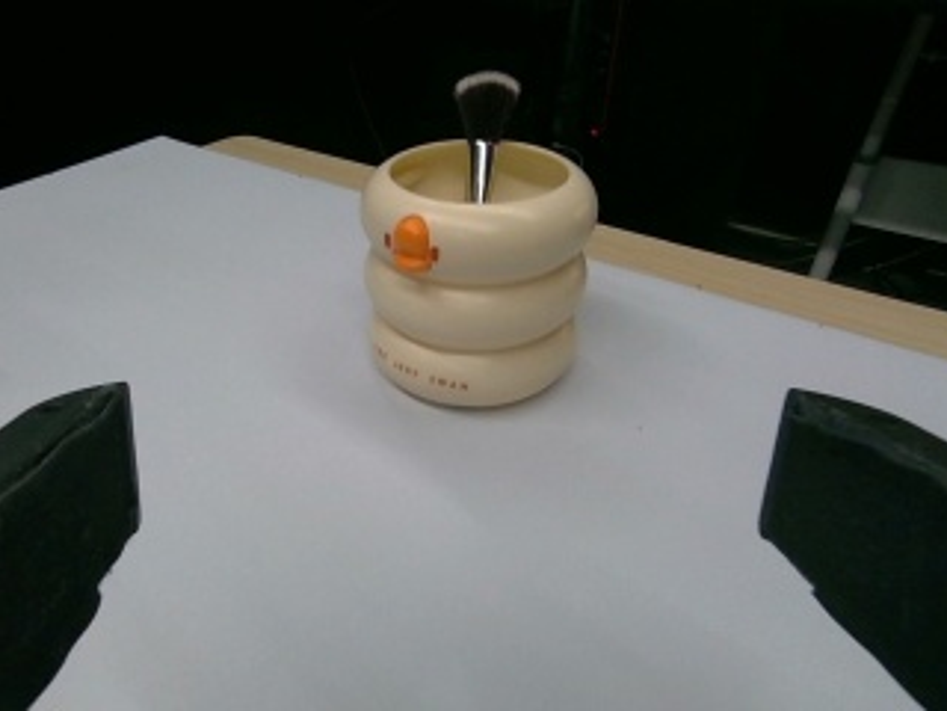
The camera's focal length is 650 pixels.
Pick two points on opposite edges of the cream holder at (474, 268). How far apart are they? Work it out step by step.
True size ~ 9.6 cm
Edges: (365, 272), (584, 272)
Apparent size = 584 - 365 = 219 px
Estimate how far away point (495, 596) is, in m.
0.22
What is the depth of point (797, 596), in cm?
21.2
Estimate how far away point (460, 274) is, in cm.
25.5
